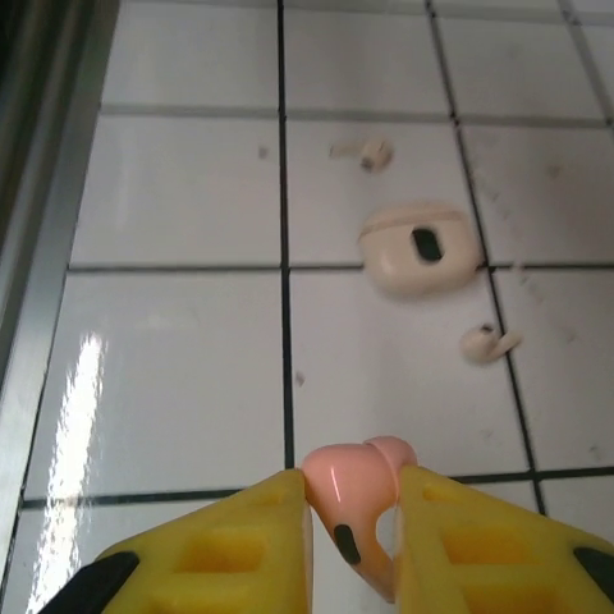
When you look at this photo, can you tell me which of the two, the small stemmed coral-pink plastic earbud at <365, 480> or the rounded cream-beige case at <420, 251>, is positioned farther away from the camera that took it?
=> The rounded cream-beige case
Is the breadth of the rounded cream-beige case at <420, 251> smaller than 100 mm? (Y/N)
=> Y
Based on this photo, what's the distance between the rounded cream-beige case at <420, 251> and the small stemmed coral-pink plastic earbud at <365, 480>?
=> ~15.1 cm
